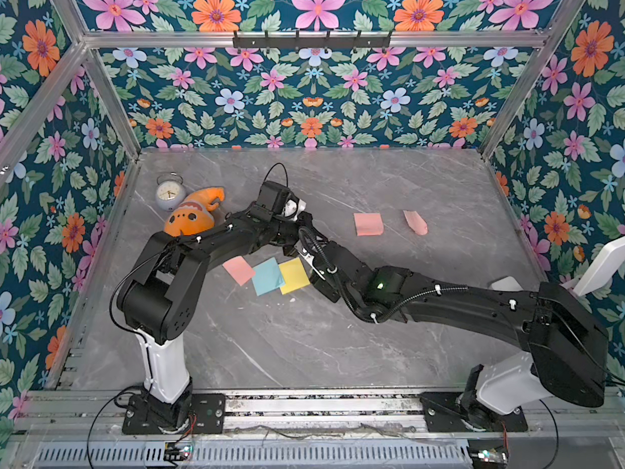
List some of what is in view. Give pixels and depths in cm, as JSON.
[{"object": "small white alarm clock", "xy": [171, 193], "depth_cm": 106.5}]
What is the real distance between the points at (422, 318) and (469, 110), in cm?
81.6
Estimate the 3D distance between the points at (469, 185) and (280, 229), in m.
0.67
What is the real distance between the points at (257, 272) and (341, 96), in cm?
56.9
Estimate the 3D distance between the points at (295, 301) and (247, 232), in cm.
31.3
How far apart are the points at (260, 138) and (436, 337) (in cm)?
77.1
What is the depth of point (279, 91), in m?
1.10
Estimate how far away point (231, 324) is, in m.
0.88
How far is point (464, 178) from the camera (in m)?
1.16
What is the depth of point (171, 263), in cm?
55.3
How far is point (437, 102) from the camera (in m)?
1.13
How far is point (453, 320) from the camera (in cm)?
52.0
